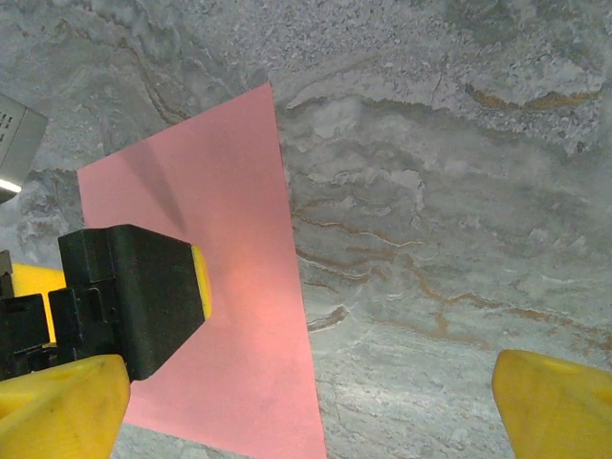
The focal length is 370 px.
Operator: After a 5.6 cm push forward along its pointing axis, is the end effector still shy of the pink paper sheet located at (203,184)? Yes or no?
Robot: Yes
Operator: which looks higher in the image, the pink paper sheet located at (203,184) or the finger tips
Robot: The pink paper sheet located at (203,184)
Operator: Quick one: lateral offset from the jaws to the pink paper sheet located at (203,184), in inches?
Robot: 2.4 in left
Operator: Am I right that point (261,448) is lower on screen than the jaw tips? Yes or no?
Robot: Yes
